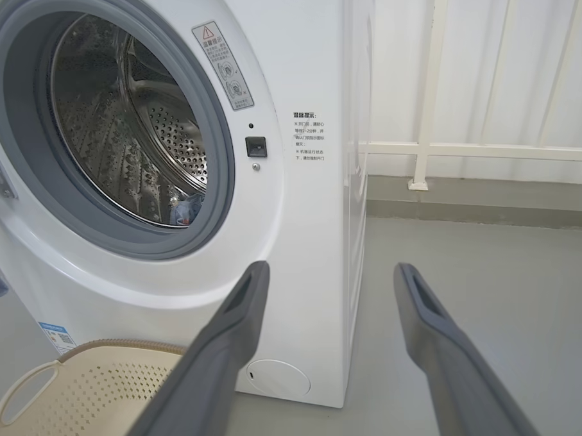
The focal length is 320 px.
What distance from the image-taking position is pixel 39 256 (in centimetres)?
48.1

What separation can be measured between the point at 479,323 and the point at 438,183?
1.911 ft

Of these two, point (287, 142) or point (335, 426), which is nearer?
point (287, 142)

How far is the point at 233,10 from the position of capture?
0.26m

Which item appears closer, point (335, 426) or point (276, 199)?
point (276, 199)

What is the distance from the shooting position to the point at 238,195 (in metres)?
0.36

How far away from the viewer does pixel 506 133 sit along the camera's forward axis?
3.049ft

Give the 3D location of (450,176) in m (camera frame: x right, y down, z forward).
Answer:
(0.572, -0.149, 1.078)

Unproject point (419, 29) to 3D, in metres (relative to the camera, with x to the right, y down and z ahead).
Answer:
(0.364, -0.536, 0.850)

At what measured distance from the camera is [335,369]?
17.16 inches

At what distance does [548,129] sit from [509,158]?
0.15m

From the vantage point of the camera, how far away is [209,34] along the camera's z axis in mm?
284

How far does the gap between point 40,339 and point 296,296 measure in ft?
2.14

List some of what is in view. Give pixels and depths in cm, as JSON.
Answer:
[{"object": "white railing", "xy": [521, 152], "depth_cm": 89.9}, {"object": "low kerb", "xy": [553, 204], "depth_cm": 88.5}]

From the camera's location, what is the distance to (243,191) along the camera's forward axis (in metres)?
0.36

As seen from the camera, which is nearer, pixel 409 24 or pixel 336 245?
pixel 336 245

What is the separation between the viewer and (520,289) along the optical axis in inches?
26.85

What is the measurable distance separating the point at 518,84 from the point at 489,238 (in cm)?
46.7
